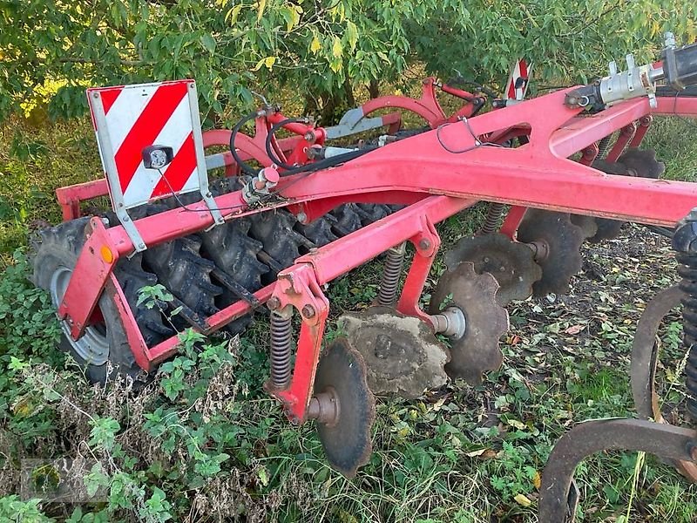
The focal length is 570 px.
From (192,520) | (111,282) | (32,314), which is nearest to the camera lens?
(192,520)

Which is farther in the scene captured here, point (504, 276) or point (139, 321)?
point (504, 276)

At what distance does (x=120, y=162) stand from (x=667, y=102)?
9.90ft

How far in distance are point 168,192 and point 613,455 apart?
2.09m

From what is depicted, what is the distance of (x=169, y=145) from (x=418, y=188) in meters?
1.00

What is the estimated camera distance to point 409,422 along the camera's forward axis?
2.50 meters

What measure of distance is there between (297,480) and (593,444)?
1.02m

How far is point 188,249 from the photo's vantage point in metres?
2.65

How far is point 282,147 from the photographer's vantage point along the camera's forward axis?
139 inches

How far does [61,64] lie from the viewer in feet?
11.2

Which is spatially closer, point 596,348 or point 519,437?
point 519,437

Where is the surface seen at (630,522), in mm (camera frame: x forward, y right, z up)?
(2059, 1015, -940)

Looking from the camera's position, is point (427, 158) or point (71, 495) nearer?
point (71, 495)

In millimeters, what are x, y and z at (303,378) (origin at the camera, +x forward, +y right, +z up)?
(1905, -150, -391)

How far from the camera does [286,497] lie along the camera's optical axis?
2041 millimetres

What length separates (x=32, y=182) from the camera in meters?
4.62

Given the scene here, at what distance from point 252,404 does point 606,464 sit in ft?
4.76

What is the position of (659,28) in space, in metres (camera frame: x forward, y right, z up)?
(3.47, 1.89, 1.41)

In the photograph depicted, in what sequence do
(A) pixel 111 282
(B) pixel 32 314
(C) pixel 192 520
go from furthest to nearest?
(B) pixel 32 314 → (A) pixel 111 282 → (C) pixel 192 520

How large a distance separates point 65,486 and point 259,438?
2.25 ft

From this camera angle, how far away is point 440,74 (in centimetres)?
472

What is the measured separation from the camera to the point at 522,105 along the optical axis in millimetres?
2068

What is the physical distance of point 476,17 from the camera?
12.0 feet
